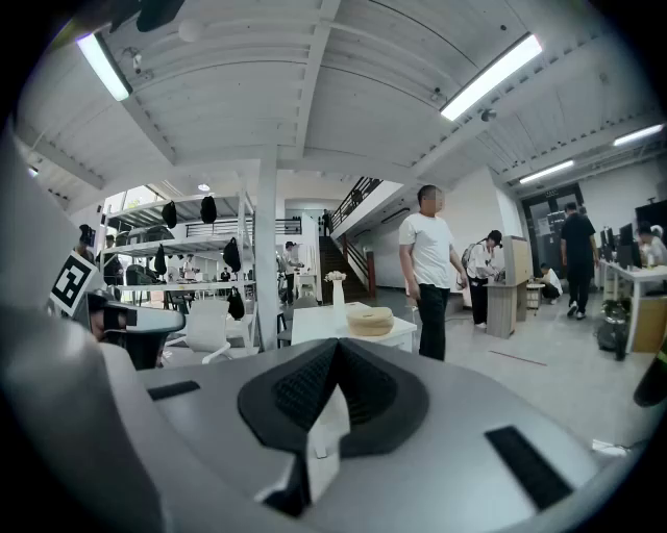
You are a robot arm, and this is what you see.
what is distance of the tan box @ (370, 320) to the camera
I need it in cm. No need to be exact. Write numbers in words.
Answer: Sixty-five centimetres.
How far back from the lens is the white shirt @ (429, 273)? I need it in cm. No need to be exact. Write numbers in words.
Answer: One hundred fourteen centimetres.
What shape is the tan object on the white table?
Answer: It is rounded, like a low oval.
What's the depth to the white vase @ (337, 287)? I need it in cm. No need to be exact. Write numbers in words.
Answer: One hundred twenty-seven centimetres.
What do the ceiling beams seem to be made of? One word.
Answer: Metal
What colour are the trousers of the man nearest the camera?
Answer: Black
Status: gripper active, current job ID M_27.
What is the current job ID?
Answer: M_27
